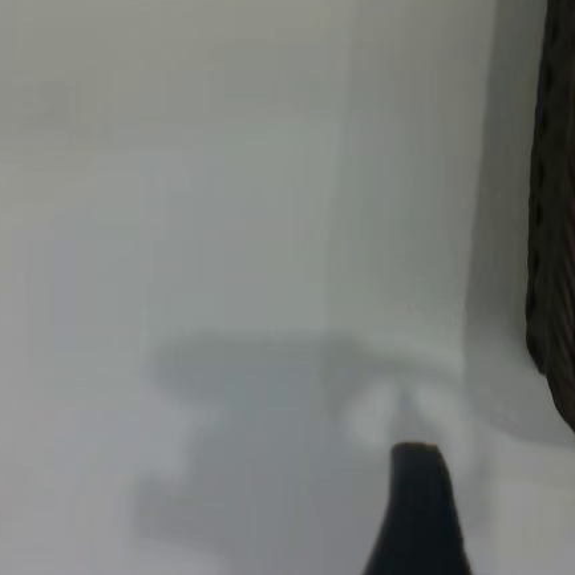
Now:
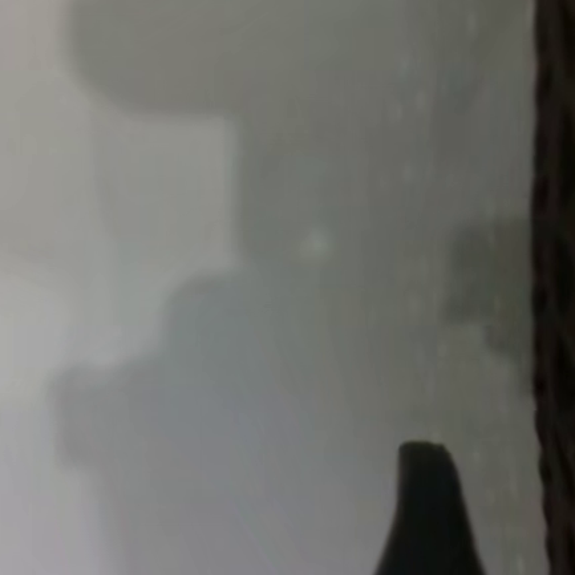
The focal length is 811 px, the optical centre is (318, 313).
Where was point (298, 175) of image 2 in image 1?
[448, 60]
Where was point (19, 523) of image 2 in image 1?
[284, 195]
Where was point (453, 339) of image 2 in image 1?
[510, 150]
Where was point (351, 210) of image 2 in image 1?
[470, 80]
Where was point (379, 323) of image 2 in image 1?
[475, 135]
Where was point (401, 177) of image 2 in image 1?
[496, 70]
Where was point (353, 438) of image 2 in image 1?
[453, 190]
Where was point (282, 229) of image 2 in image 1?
[436, 82]
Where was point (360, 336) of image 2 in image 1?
[465, 139]
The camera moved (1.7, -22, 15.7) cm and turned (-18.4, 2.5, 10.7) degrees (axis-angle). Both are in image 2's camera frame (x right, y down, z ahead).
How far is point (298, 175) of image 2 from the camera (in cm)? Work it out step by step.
In image 1: (448, 60)
Lens distortion: small
Without the rotation = (448, 60) rotated by (18.4, -2.5, -10.7) degrees = (347, -288)
Disparity in y = -288 - 175 = -463 px
Pixels from centre = -288 - 313 = -601 px
Depth = (focal length * move down - pixels from centre * move ahead) / disparity = (811 * (-22) - (-601) * 15.7) / (-463) = (-17842 - (-9435.7)) / (-463) = -8406.3 / (-463) = 18.2 cm
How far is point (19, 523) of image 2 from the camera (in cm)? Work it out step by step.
In image 1: (284, 195)
Lens distortion: small
Without the rotation = (284, 195) rotated by (18.4, -2.5, -10.7) degrees = (193, -80)
Disparity in y = -80 - 523 = -603 px
Pixels from centre = -80 - 313 = -393 px
Depth = (focal length * move down - pixels from centre * move ahead) / disparity = (811 * (-22) - (-393) * 15.7) / (-603) = (-17842 - (-6170.1)) / (-603) = -11671.9 / (-603) = 19.4 cm
